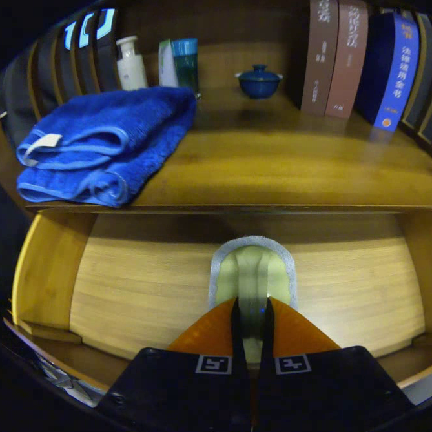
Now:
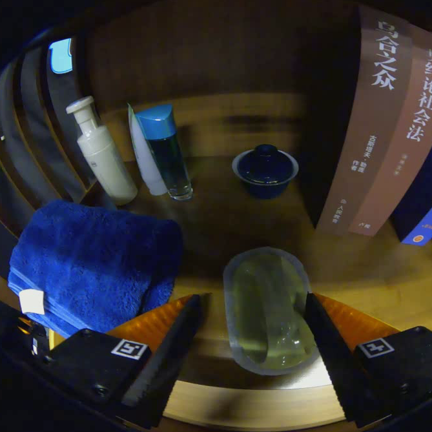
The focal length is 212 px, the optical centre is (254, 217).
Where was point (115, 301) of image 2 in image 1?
[146, 111]
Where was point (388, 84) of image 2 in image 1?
[326, 20]
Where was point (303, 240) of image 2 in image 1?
[292, 117]
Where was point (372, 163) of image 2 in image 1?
[328, 56]
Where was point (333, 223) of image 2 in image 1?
[313, 102]
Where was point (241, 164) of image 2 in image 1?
[241, 76]
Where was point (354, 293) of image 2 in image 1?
[340, 141]
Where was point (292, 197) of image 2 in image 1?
[280, 97]
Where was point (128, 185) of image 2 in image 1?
hidden
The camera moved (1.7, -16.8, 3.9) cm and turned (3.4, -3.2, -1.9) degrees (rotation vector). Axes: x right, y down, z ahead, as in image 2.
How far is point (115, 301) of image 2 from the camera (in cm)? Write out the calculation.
In image 1: (146, 111)
Lens distortion: too large to triangulate
Depth by eye ≈ 11.6 cm
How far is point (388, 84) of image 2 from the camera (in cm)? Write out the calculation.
In image 1: (326, 20)
Lens distortion: too large to triangulate
Depth by eye ≈ 8.9 cm
